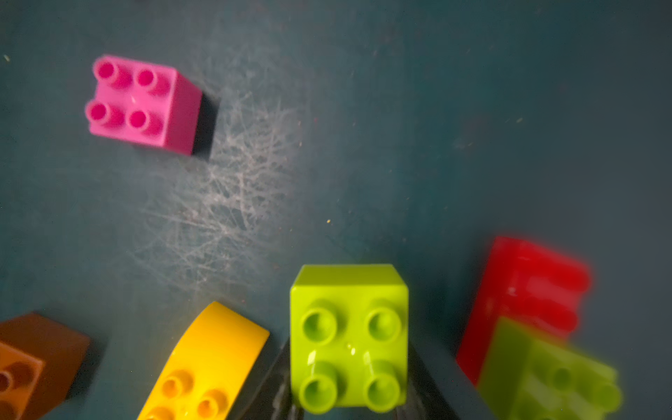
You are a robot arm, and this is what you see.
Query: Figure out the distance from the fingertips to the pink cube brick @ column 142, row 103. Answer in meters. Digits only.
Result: 0.126
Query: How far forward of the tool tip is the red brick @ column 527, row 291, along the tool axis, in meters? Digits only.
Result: 0.014
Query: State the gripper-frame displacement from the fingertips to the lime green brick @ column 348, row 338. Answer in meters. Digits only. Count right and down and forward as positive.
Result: [0.002, -0.027, -0.019]
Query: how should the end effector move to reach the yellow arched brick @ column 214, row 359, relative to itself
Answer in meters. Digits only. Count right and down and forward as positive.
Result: [-0.055, 0.013, 0.000]
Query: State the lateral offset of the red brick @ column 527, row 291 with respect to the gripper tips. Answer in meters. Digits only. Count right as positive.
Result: 0.080
